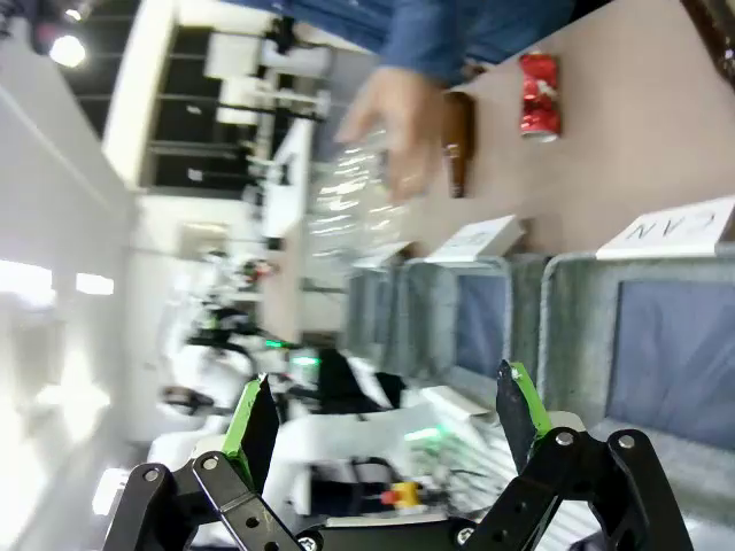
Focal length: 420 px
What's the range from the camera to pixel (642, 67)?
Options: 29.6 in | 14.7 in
14.7 in
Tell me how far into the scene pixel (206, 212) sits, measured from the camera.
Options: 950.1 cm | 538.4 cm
538.4 cm
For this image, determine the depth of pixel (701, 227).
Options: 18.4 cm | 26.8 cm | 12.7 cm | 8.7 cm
26.8 cm
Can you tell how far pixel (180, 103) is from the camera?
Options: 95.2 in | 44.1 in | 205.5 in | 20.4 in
205.5 in
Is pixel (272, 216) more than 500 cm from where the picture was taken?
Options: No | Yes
No
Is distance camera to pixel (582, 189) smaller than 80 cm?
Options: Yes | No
Yes
